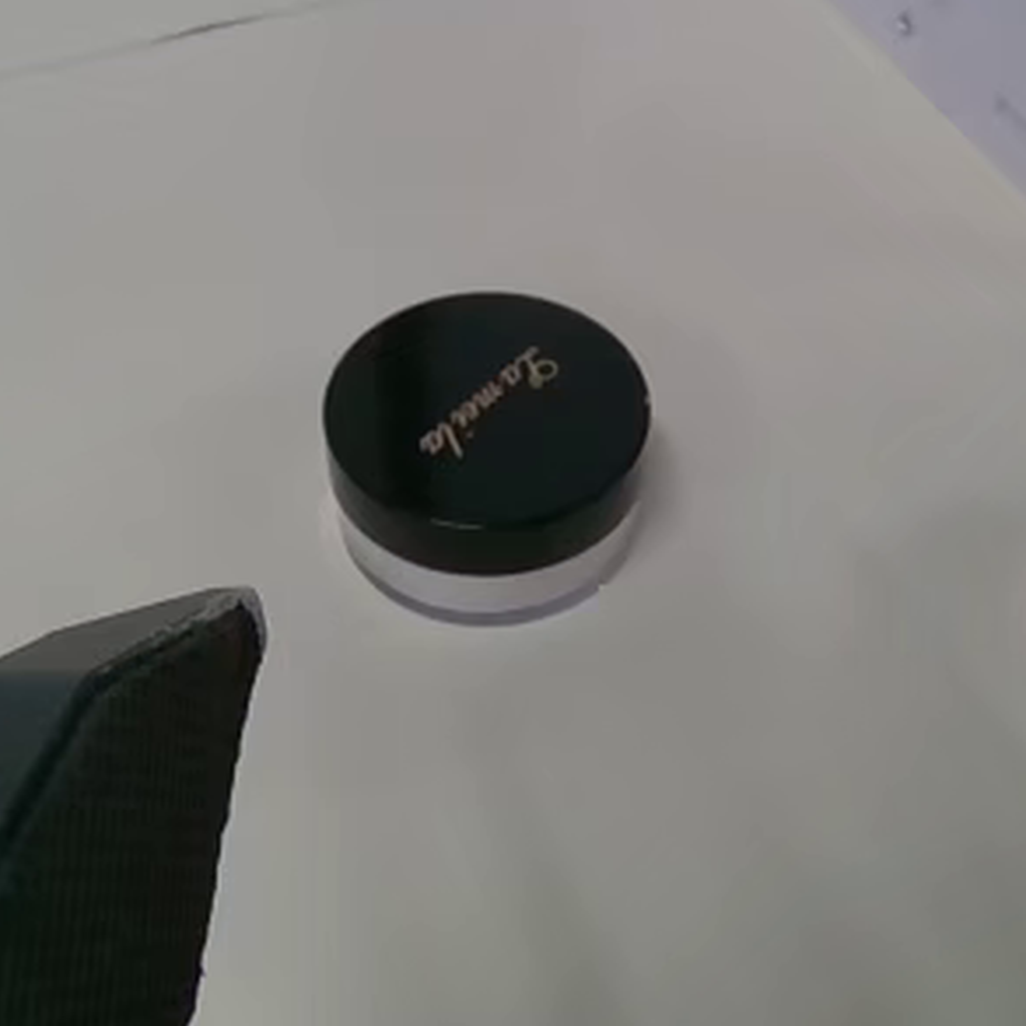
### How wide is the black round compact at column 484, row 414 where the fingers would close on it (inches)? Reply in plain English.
The black round compact at column 484, row 414: about 1.9 in.

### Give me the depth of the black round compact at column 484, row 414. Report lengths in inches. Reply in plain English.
The depth is 8.7 in.

